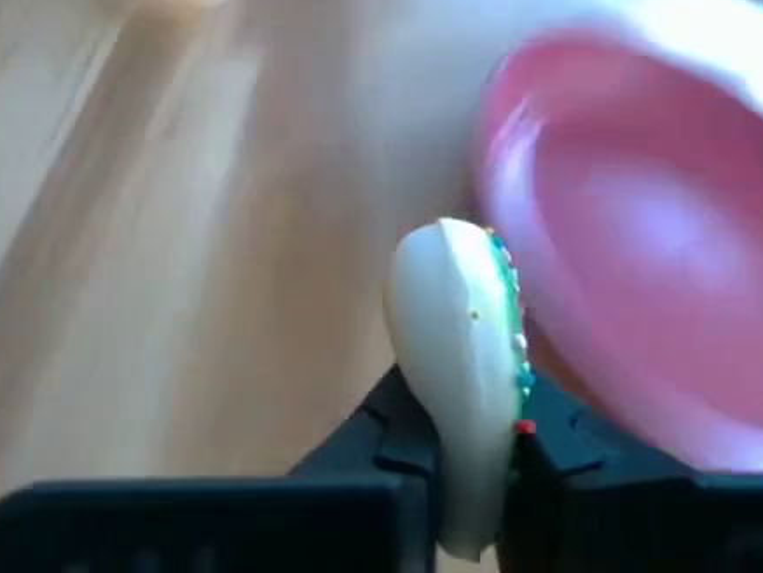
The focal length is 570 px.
[INFO] the white-frosted donut seen at (453, 296)_width (metres): 0.016
[INFO] the white-frosted donut seen at (453, 296) camera depth (metres): 0.081
[INFO] length estimate for the white-frosted donut seen at (453, 296) (metres): 0.044
